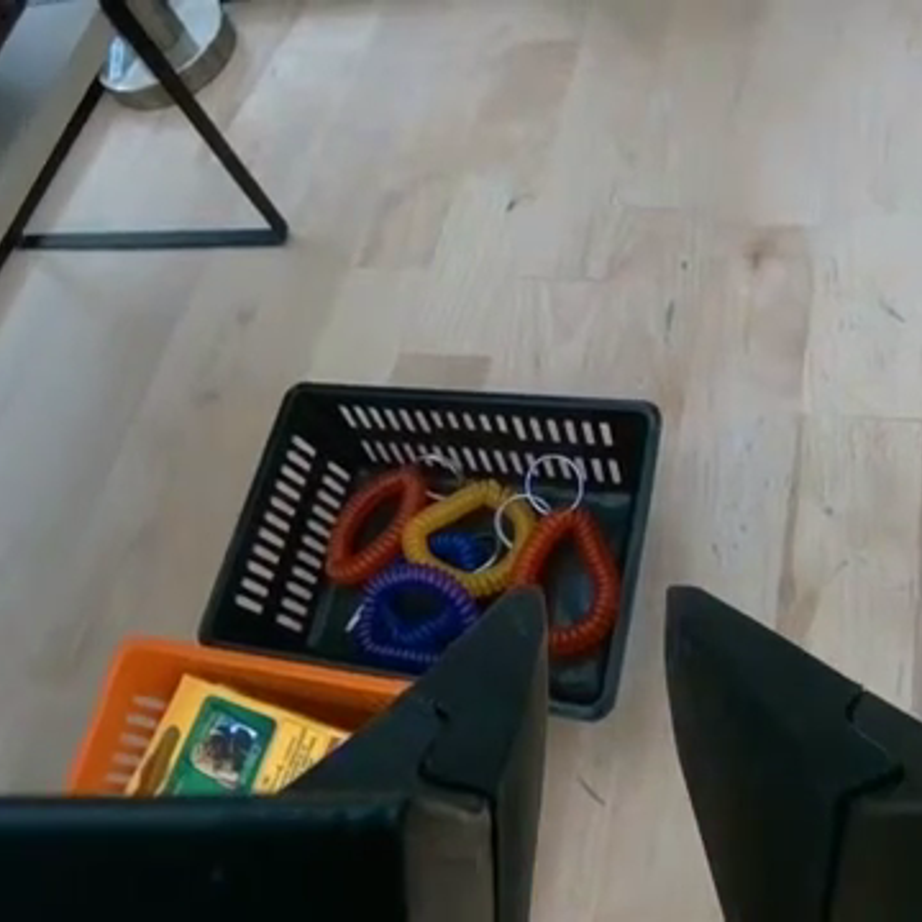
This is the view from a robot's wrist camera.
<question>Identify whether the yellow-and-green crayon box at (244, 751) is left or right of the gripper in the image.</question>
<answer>I'm going with left.</answer>
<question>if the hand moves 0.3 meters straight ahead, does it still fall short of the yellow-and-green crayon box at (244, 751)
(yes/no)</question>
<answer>no</answer>
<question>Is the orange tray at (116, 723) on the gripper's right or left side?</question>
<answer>Left.</answer>
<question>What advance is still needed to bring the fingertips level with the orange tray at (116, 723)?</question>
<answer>152 millimeters along the approach axis.</answer>
